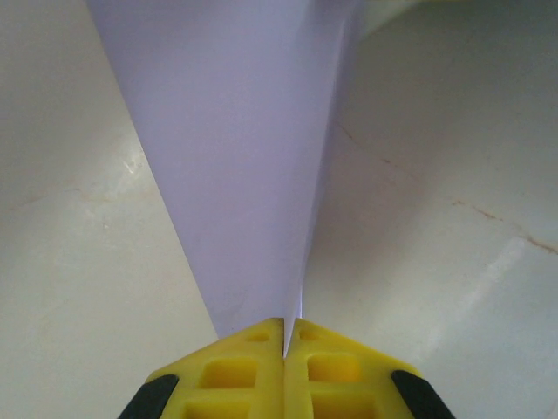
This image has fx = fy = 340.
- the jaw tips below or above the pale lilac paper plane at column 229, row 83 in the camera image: below
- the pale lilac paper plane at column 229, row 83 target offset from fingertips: 0.019 metres to the left, 0.060 metres up, 0.052 metres forward
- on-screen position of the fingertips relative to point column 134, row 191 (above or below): below
